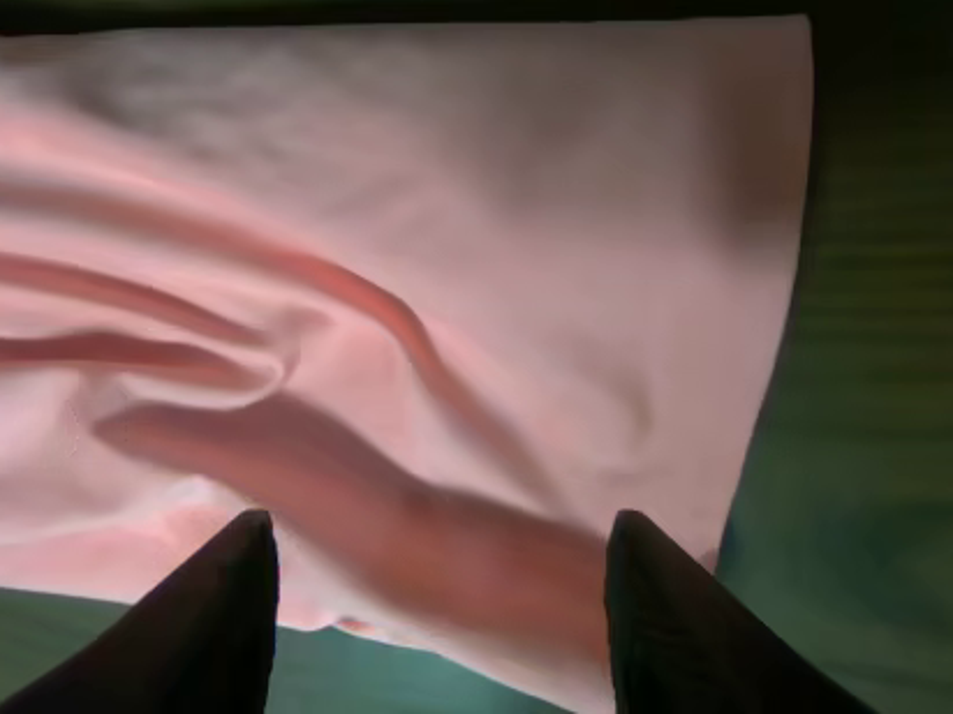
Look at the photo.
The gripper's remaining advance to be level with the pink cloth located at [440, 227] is 2.8 inches.
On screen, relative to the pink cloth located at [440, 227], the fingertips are lower.
